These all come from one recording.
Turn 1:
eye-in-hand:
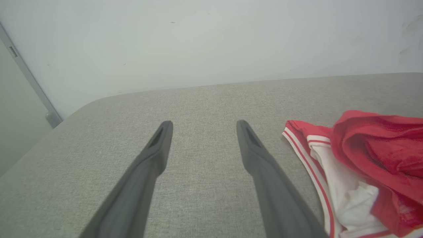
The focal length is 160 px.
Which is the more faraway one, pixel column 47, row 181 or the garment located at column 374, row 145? pixel column 47, row 181
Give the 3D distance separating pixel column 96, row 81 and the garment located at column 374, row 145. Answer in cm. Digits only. 82.4
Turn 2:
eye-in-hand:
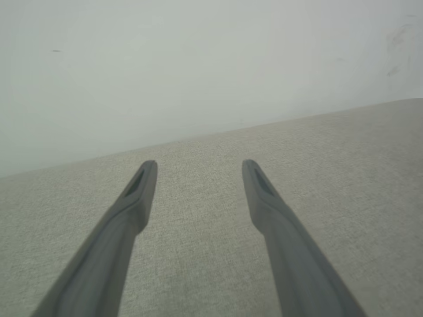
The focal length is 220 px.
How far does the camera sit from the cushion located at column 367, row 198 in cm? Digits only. 21.7
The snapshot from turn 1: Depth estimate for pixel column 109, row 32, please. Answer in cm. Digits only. 55.0
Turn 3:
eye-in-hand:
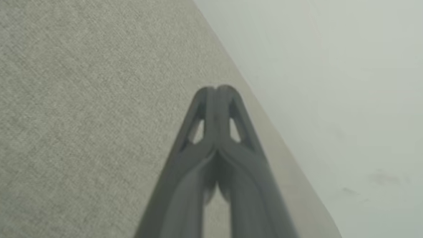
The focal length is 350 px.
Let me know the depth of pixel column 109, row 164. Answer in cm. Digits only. 22.6
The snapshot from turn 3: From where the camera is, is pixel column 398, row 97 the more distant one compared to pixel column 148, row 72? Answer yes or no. Yes.
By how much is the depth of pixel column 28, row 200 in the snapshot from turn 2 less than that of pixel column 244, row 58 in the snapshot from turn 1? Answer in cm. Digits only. 32.9
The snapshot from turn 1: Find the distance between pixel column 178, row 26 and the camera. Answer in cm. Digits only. 54.2
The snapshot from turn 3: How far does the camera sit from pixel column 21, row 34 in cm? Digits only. 19.6
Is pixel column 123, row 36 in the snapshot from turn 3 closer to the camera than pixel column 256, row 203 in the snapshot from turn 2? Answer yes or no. No.
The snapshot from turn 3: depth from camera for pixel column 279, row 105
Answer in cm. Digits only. 77.9
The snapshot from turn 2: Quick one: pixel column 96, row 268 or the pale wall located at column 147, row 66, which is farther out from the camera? pale wall located at column 147, row 66
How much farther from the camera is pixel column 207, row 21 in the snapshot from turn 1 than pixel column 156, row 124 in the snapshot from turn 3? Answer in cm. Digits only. 26.1
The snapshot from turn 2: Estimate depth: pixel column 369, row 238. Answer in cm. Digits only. 18.1
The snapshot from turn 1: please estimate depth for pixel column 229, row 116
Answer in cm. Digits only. 31.1
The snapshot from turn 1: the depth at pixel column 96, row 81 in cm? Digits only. 65.5
